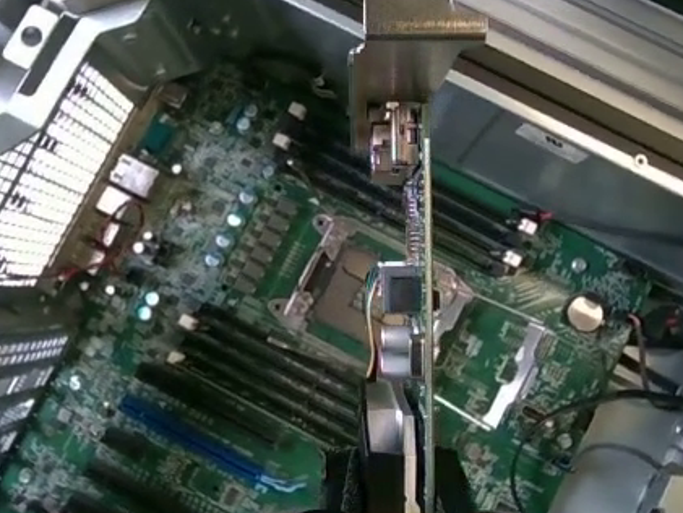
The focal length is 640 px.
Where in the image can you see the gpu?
[408, 304]

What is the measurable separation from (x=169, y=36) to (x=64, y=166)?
8.2cm

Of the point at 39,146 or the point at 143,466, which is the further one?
the point at 143,466

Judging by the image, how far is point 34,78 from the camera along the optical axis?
0.805 ft

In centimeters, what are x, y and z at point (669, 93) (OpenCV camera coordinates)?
(20.7, -10.3, 39.8)

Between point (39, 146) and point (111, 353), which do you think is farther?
point (111, 353)

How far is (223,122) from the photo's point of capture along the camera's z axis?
0.382 meters

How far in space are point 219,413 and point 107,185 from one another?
0.142 metres

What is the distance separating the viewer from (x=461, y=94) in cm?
24.6

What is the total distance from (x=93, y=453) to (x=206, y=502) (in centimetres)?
7.1

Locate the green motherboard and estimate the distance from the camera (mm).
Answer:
(227,320), 367 mm

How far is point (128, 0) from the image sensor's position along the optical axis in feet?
0.808

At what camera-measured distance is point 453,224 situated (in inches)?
14.73

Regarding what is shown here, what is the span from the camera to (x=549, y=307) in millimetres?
373

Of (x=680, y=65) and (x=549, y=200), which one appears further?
(x=680, y=65)

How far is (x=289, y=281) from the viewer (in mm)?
375

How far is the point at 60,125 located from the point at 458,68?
17.9 centimetres

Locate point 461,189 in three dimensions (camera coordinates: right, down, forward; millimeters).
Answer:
(71, -40, 376)

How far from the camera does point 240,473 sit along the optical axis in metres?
0.360
